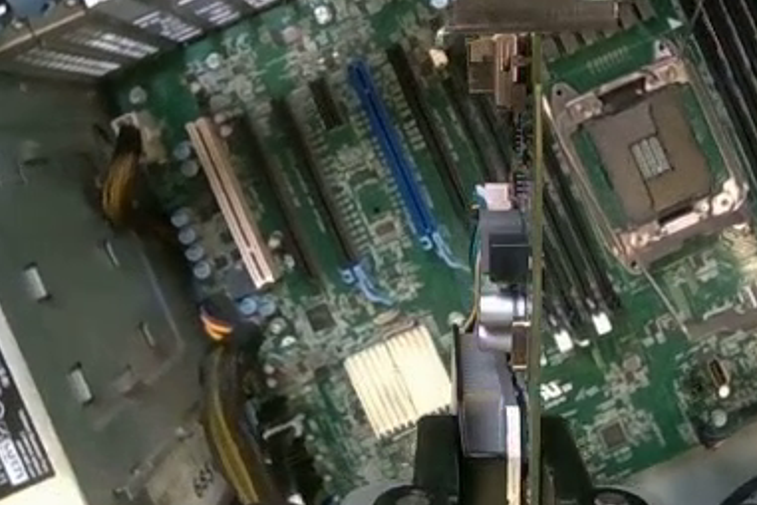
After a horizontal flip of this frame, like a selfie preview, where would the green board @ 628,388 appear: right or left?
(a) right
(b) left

b

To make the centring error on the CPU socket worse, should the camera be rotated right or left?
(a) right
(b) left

b

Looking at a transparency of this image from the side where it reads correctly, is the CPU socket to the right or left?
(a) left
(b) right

b

